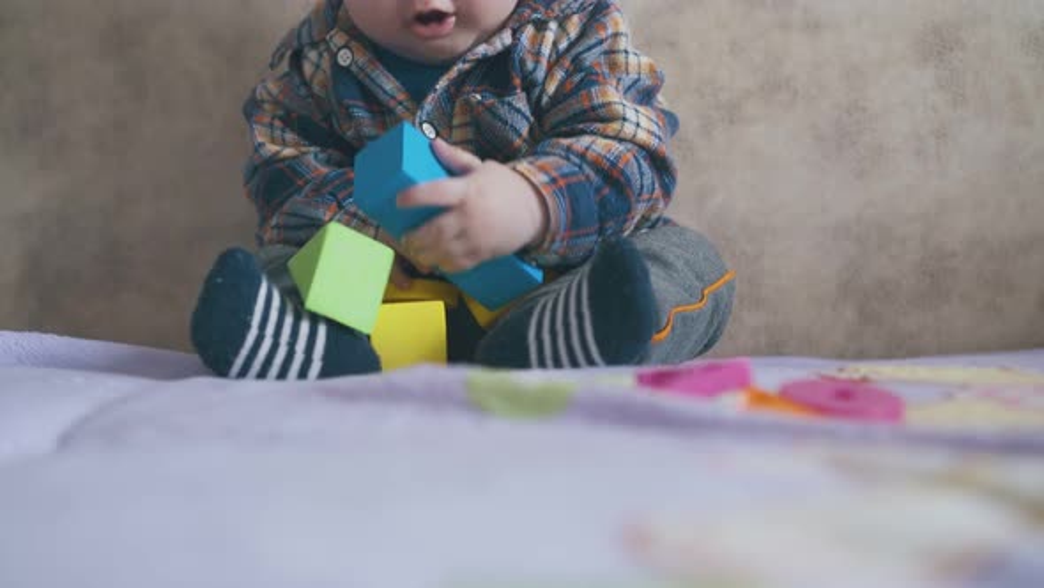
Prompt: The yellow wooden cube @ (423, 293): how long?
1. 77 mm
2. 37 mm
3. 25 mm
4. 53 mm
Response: 4

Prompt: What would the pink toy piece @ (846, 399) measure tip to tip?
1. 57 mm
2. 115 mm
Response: 1

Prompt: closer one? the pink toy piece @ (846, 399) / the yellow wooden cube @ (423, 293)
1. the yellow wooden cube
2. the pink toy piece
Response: 2

